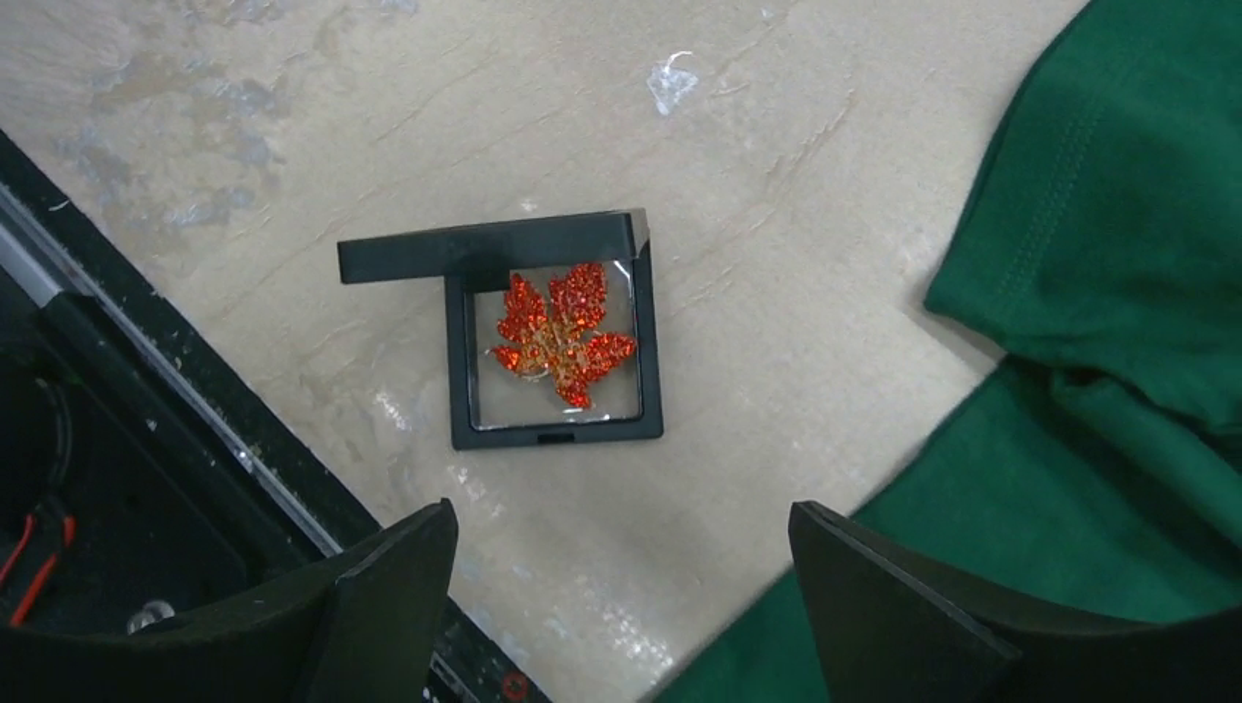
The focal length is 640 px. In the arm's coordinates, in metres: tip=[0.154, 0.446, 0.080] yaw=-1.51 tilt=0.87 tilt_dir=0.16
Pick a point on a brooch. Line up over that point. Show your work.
Brooch: at (564, 336)
Where the gripper would land: (645, 494)
Offset right in the image ≈ -0.024 m
Offset up in the image ≈ 0.052 m
Image right, in the arm's axes = (cos(yaw), sin(yaw)) = (cos(-1.51), sin(-1.51)) = (0.061, -0.998)
Image up, in the arm's axes = (-sin(yaw), cos(yaw)) = (0.998, 0.061)
Move = offset right × image right + offset up × image up = -0.024 × (0.061, -0.998) + 0.052 × (0.998, 0.061) = (0.050, 0.027) m
Goal = tip + move = (0.154, 0.446) + (0.050, 0.027) = (0.204, 0.473) m
Distance to move = √(0.050² + 0.027²) = 0.057 m
Lined up before moving (within 0.02 m)? 0.057 ≥ 0.02, so no
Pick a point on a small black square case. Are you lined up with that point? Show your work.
Small black square case: at (555, 428)
Where the gripper would land: (645, 494)
Offset right in the image ≈ -0.030 m
Offset up in the image ≈ 0.023 m
Image right, in the arm's axes = (cos(yaw), sin(yaw)) = (cos(-1.51), sin(-1.51)) = (0.061, -0.998)
Image up, in the arm's axes = (-sin(yaw), cos(yaw)) = (0.998, 0.061)
Move = offset right × image right + offset up × image up = -0.030 × (0.061, -0.998) + 0.023 × (0.998, 0.061) = (0.021, 0.031) m
Goal = tip + move = (0.154, 0.446) + (0.021, 0.031) = (0.175, 0.477) m
Distance to move = √(0.021² + 0.031²) = 0.037 m
Lined up (within 0.02 m)? 0.037 ≥ 0.02, so no
